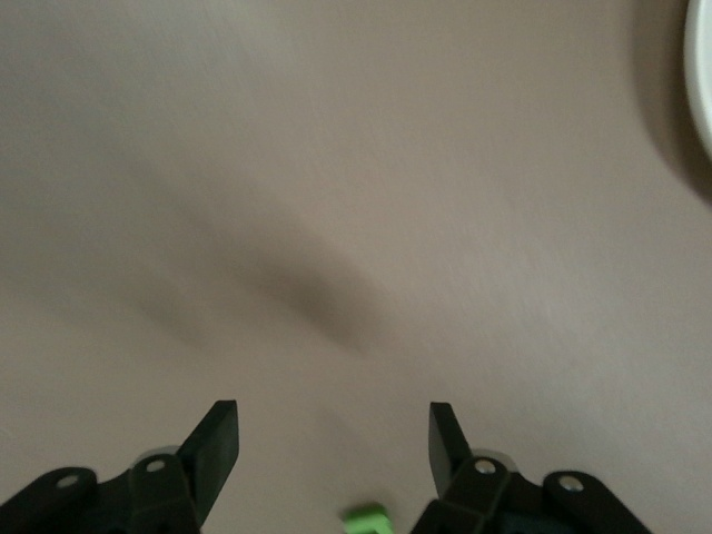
Prompt: Please compute the straight-line distance between the small green letter at (366,517) and the spot at pixel (671,424).
Response: The 3D distance between the small green letter at (366,517) and the spot at pixel (671,424) comes to 17.3 cm.

Prompt: Is the small green letter at (366,517) nearer to the camera than the spot at pixel (165,206), or the other way round?
Response: Of the spot at pixel (165,206) and the small green letter at (366,517), the one in front from the camera's view is the spot at pixel (165,206).

Prompt: Camera-to-spot at pixel (487,92) range?
Response: Relative to the camera, the spot at pixel (487,92) sits at a depth of 19.5 cm.

Prompt: What's the straight distance from the spot at pixel (629,274) over to the spot at pixel (165,206)?
Response: A string stretched from the spot at pixel (629,274) to the spot at pixel (165,206) would measure 22.8 cm.

